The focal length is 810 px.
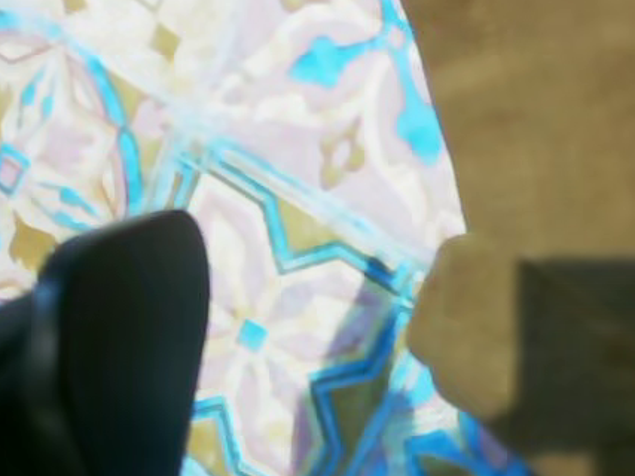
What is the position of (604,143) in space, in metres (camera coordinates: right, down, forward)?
(0.070, -0.023, 0.191)

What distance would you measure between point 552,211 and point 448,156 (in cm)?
3.2

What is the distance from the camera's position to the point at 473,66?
0.20m

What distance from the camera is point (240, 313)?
0.24m

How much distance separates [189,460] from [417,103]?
12.3cm

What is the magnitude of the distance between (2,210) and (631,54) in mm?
189

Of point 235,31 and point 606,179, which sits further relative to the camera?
point 235,31

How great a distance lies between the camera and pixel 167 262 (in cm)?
10.1

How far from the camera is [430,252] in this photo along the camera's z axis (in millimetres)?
214

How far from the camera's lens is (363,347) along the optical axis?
0.729 feet

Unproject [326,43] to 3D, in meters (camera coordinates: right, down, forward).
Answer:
(0.004, -0.051, 0.224)

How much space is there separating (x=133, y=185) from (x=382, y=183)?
0.246ft

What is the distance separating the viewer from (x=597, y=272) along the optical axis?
0.19 meters

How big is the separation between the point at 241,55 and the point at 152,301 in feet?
0.49

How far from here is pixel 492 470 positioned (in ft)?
0.68

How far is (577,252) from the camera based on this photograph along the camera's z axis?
19.3 centimetres

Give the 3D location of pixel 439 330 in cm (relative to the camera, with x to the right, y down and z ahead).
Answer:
(3.2, 2.4, 20.6)

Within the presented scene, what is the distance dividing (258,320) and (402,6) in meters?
0.09

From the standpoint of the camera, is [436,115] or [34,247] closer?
[436,115]

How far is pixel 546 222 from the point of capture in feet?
0.65
